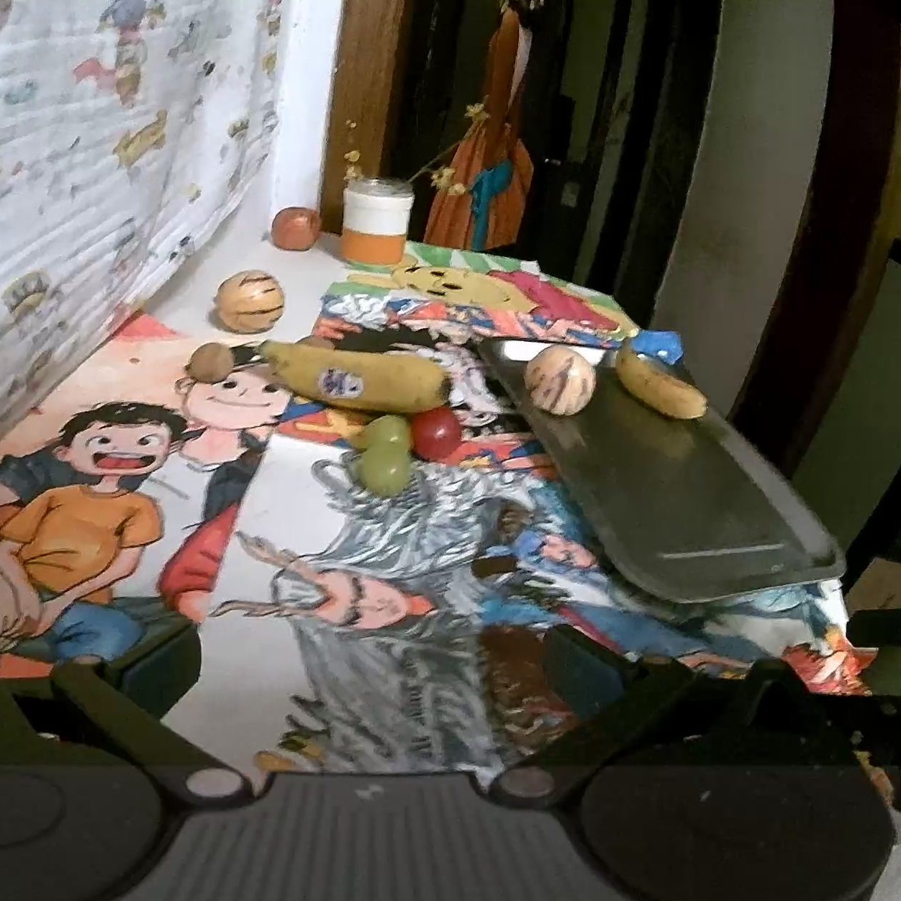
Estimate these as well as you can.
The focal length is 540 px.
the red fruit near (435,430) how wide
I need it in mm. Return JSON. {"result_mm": 28}
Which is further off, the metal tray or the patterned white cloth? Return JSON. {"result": "metal tray"}
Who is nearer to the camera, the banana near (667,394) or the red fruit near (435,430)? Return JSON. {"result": "red fruit"}
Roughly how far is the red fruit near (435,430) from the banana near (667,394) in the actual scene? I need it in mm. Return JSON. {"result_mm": 238}
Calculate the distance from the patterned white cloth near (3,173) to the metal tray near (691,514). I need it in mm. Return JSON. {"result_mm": 430}
